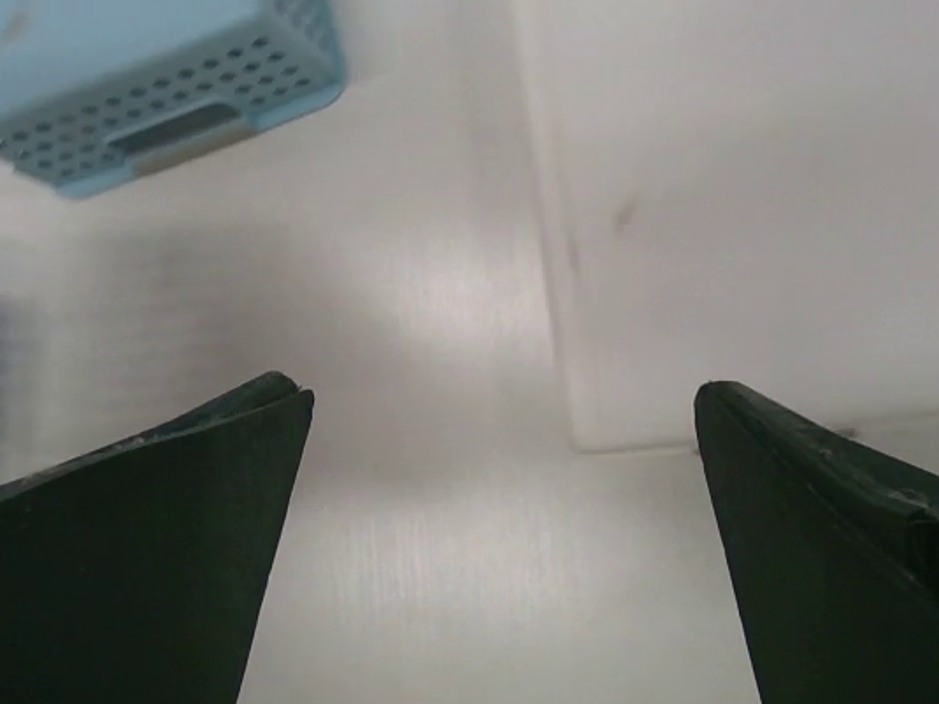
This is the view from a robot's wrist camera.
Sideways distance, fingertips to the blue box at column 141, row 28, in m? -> Probably 0.182 metres left.
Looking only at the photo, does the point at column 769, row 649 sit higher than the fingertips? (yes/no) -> No.
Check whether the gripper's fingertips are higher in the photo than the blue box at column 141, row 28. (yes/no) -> No.
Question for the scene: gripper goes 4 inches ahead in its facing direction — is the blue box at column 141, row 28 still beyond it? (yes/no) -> Yes.
